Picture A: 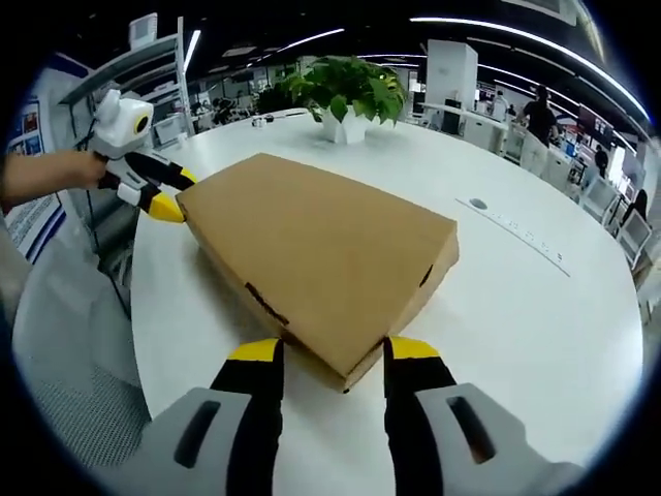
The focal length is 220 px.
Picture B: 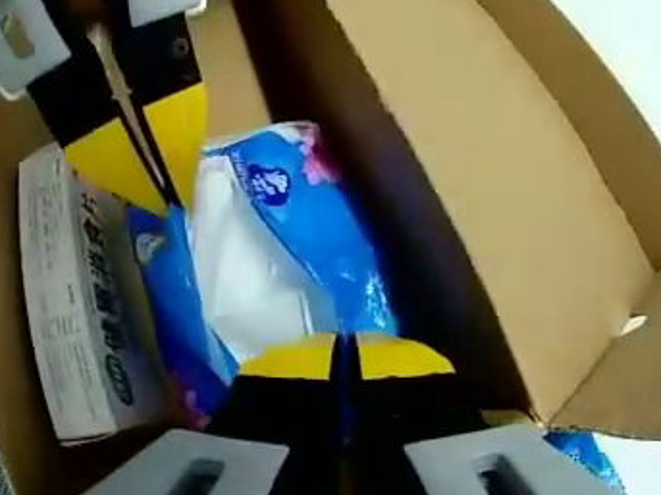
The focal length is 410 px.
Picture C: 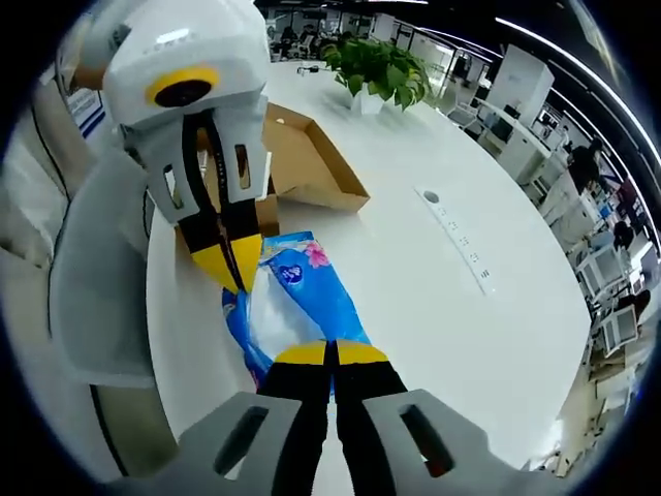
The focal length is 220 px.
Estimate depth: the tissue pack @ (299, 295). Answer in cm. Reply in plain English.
It's 14.4 cm away.

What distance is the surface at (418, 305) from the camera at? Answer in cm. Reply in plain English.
Estimated at 30.9 cm.

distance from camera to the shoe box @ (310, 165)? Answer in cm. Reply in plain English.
39.4 cm or so.

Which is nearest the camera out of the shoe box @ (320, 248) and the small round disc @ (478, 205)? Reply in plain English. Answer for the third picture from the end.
Should be the shoe box.

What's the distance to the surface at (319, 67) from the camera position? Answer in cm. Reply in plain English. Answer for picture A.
It's 43.5 cm away.

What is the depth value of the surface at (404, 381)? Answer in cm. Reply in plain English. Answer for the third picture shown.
Looks like 24.3 cm.

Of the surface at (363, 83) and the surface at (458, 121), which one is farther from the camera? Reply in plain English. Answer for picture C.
My answer is the surface at (458, 121).

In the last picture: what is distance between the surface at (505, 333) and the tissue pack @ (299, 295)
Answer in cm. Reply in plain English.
Somewhere around 40.5 cm.

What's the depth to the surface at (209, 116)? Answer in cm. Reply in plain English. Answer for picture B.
The surface at (209, 116) sits about 21.6 cm away.

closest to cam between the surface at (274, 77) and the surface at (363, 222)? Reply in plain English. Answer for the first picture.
The surface at (363, 222), by the look of it.

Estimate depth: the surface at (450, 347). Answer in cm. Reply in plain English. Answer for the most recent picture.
27.3 cm or so.

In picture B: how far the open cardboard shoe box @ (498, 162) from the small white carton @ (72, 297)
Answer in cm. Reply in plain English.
It comes to 15.7 cm.

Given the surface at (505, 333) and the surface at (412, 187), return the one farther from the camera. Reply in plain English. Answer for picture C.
The surface at (412, 187) is farther.

